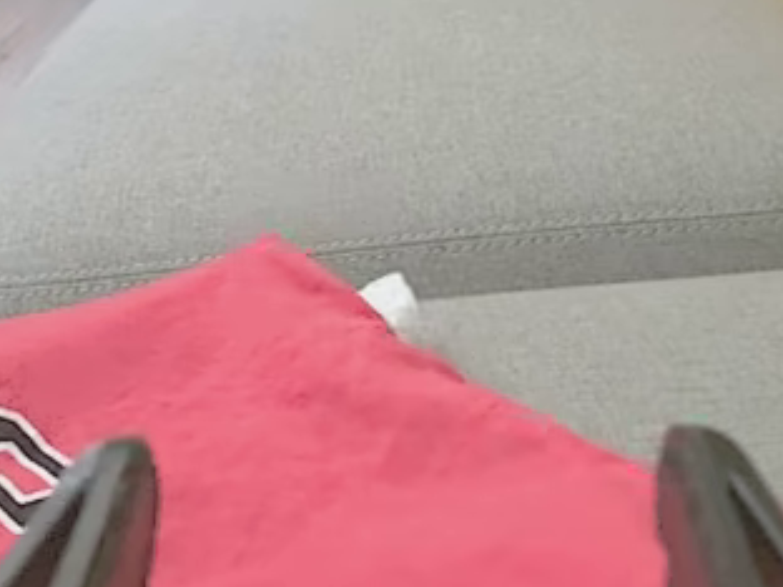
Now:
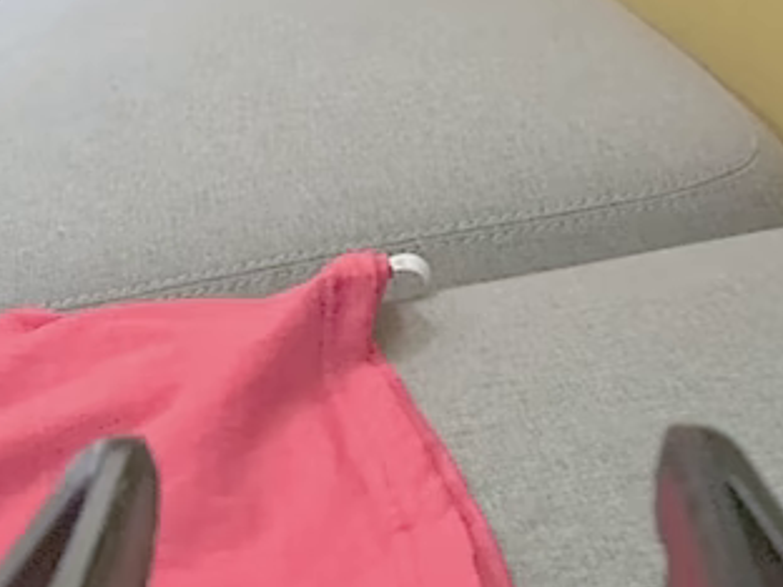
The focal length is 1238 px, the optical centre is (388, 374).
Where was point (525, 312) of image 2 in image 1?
[712, 317]
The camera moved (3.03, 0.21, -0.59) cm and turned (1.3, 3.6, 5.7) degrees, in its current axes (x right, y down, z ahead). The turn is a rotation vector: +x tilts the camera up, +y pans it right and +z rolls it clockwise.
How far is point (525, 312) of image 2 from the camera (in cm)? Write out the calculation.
Match in image 1: (712, 317)
Lens distortion: small
With the camera's turn undone = (712, 317) rotated by (-1.3, -3.6, -5.7) degrees = (624, 318)
Parallax in x = 624 − 525 = 99 px
Pixels from centre = 624 − 388 = 236 px
Depth = (focal length × move right − pixels from centre × move ahead) / parallax = (1238 × 3.03 − 236 × (-0.59)) / 99 = (3751.14 − (-139.24)) / 99 = 3890.38 / 99 = 39.3 cm
